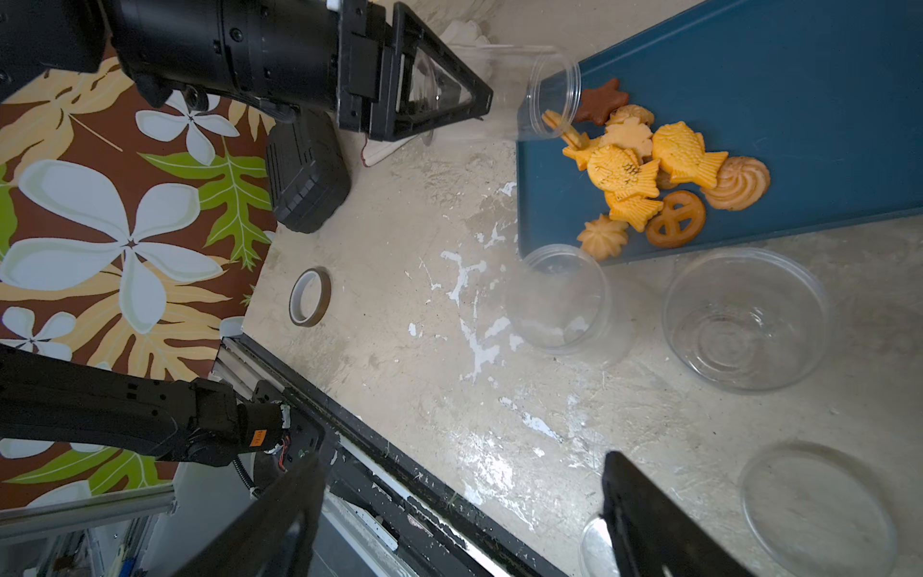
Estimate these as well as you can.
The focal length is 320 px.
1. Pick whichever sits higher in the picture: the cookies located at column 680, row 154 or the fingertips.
the cookies located at column 680, row 154
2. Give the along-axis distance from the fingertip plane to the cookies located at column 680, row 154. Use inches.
8.5 inches
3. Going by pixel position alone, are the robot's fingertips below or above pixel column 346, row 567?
above
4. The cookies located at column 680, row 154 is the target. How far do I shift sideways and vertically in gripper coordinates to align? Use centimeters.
right: 17.5 centimeters, up: 6.1 centimeters
